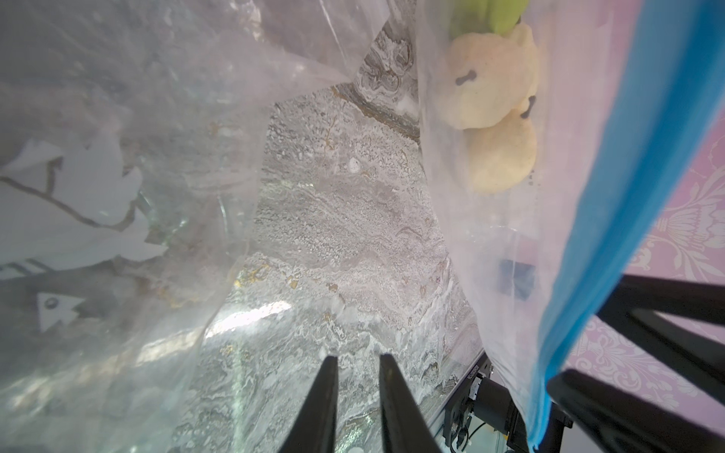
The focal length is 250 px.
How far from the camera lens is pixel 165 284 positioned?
109mm

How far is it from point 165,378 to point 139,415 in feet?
0.05

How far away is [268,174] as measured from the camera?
136 millimetres

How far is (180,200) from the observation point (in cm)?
10.9

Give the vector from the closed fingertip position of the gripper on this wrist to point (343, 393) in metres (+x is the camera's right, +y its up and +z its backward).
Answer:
(-0.013, -0.080, -0.112)

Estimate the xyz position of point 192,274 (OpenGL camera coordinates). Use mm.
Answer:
(-77, -22, -116)

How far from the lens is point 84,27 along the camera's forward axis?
8.4 cm

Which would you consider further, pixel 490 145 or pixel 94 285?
pixel 490 145

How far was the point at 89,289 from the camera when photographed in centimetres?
9.2

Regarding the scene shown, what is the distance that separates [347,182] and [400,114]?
0.255 ft

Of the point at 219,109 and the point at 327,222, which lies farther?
the point at 327,222

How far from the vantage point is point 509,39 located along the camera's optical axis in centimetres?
19.4

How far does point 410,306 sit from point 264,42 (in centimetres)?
24.0

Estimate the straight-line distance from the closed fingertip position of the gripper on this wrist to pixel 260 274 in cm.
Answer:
7.5

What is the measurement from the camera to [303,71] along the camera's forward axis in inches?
5.63

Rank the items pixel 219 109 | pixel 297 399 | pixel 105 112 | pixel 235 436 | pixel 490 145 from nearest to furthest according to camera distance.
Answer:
pixel 105 112, pixel 219 109, pixel 235 436, pixel 297 399, pixel 490 145

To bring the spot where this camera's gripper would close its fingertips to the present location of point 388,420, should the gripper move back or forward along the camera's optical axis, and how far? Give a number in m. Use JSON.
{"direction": "back", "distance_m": 0.026}

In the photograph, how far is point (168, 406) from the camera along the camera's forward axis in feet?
0.38

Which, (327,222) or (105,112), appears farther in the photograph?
(327,222)

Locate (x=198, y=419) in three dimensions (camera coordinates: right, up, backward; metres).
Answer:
(-0.081, -0.092, -0.127)

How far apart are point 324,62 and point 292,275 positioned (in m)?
0.12

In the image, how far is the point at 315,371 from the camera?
180 millimetres

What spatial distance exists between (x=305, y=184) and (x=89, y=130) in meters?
0.09

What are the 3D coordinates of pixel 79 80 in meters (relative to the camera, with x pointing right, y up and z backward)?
(-0.093, 0.044, -0.084)

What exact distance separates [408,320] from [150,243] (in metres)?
0.23

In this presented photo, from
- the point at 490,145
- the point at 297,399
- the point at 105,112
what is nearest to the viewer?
the point at 105,112

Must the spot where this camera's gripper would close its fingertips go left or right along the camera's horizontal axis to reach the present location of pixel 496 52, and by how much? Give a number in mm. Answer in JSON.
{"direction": "right", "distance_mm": 106}
